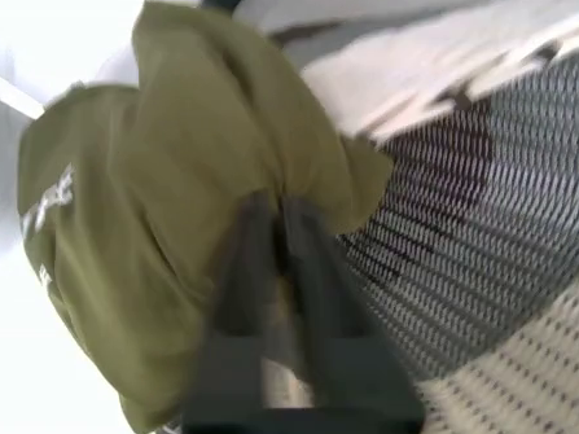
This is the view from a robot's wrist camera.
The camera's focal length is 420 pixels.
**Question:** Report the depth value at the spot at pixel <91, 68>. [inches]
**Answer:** It's 18.9 in away.

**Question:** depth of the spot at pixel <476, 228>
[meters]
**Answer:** 0.546 m from the camera.

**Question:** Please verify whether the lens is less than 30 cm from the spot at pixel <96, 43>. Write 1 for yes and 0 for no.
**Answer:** 0

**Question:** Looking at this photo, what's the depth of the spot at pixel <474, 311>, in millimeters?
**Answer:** Roughly 467 mm from the viewpoint.

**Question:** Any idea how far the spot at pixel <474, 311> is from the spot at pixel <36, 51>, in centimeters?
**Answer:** They're about 56.6 cm apart.

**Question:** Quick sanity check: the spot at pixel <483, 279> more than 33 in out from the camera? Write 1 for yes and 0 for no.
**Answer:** 0

